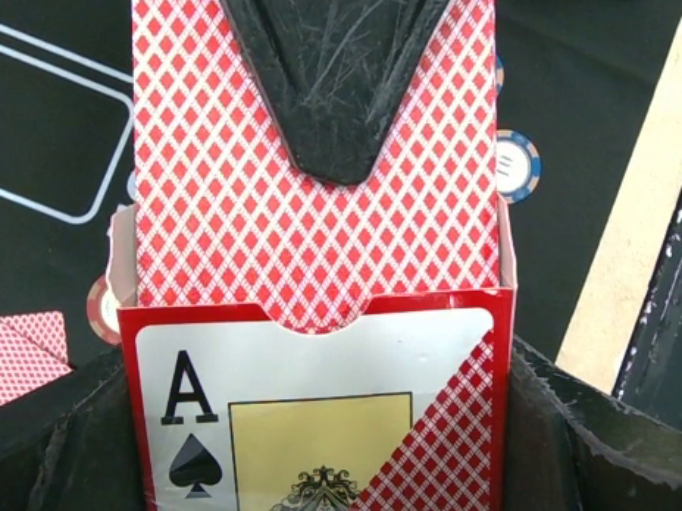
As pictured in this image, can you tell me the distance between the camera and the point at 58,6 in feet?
1.069

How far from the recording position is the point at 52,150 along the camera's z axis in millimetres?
327

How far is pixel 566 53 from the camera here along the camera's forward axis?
338 mm

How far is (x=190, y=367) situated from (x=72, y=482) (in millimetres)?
23

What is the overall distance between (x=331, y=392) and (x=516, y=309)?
25.1cm

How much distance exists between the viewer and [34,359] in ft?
1.075

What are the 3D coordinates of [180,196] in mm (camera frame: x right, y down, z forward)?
(-27, -10, 106)

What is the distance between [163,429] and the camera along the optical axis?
0.106 m

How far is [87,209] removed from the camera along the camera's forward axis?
328 millimetres

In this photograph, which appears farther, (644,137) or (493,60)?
(644,137)

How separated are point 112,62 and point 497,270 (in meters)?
0.283

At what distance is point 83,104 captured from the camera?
1.073 ft

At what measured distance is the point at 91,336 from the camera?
1.078ft

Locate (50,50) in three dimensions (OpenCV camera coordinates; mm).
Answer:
(-150, -106, 326)

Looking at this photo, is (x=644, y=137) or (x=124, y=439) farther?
(x=644, y=137)

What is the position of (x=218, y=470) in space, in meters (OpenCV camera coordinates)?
(-0.021, 0.036, 0.109)

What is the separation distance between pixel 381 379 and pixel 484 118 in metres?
0.048

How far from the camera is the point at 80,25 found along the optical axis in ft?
1.071

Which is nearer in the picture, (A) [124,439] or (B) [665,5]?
(A) [124,439]

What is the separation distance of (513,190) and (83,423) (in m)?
0.280

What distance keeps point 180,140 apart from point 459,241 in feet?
0.165
